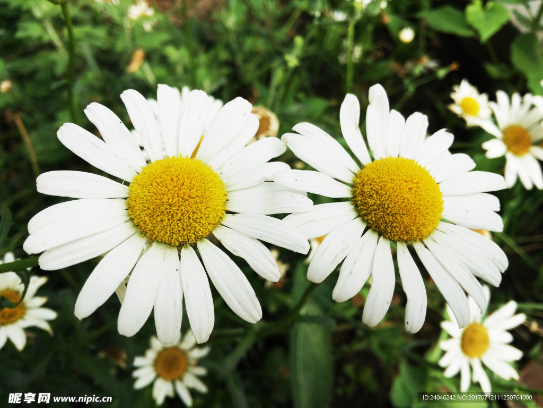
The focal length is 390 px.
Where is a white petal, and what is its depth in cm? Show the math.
Pixel: (72, 230)
Edge pixels: (23, 246), (127, 212)
Size in pixels = sqrt((127 - 23)**2 + (246 - 212)**2) = 109 px
Actual size ~ 2.2 cm
Depth = focal length * actual size / size in pixels = 390 * 2.2 / 109 = 7.9 cm
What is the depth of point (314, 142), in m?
0.089
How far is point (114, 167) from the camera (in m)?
0.087
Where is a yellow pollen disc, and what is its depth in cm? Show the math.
Pixel: (176, 201)
Edge pixels: (129, 203), (226, 197)
Size in pixels = sqrt((226 - 129)**2 + (203 - 197)**2) = 97 px
Actual size ~ 2.1 cm
Depth = focal length * actual size / size in pixels = 390 * 2.1 / 97 = 8.4 cm
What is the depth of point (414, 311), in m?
0.082
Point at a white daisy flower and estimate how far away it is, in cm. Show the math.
Pixel: (168, 211)
Edge pixels: (25, 241), (303, 194)
Size in pixels = sqrt((303 - 25)**2 + (241 - 194)**2) = 282 px
Actual size ~ 6.0 cm
Depth = focal length * actual size / size in pixels = 390 * 6.0 / 282 = 8.3 cm
